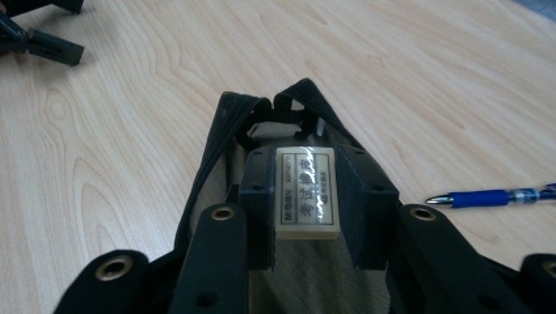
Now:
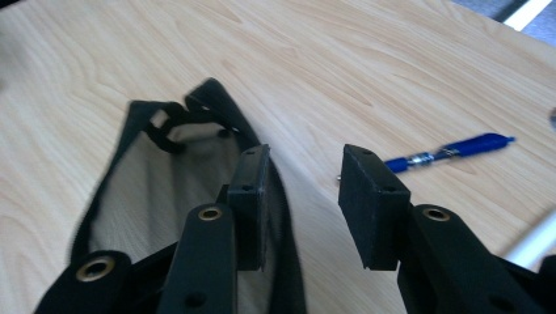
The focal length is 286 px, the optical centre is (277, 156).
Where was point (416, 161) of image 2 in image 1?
[518, 196]
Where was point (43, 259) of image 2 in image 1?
[120, 233]
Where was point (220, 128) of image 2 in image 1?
[298, 130]
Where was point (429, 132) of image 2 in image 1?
[530, 166]
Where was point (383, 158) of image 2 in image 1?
[476, 187]
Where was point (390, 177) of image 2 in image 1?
on the gripper
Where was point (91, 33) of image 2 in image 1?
[177, 18]
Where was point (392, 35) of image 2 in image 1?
[490, 56]
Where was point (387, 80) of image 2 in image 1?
[482, 103]
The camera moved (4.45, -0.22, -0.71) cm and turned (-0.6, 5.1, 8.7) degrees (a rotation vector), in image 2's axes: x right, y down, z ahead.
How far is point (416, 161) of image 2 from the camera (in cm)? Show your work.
In image 1: (518, 196)
Lens distortion: small
Corrected for the turn = (518, 196) rotated by (0.6, -5.1, -8.7) degrees = (480, 158)
Shift in x = 480 - 416 = 64 px
Pixels from centre = 480 - 277 = 203 px
Depth = (focal length * move right - pixels from centre * move ahead) / shift = (286 * 4.45 - 203 * (-0.71)) / 64 = (1272.7 - (-144.13)) / 64 = 1416.83 / 64 = 22.1 cm
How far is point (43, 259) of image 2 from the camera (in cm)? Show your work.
In image 1: (120, 233)
Lens distortion: small
Corrected for the turn = (120, 233) rotated by (0.6, -5.1, -8.7) degrees = (100, 260)
Shift in x = 100 - 43 = 57 px
Pixels from centre = 100 - 277 = -177 px
Depth = (focal length * move right - pixels from centre * move ahead) / shift = (286 * 4.45 - (-177) * (-0.71)) / 57 = (1272.7 - 125.67) / 57 = 1147.03 / 57 = 20.1 cm
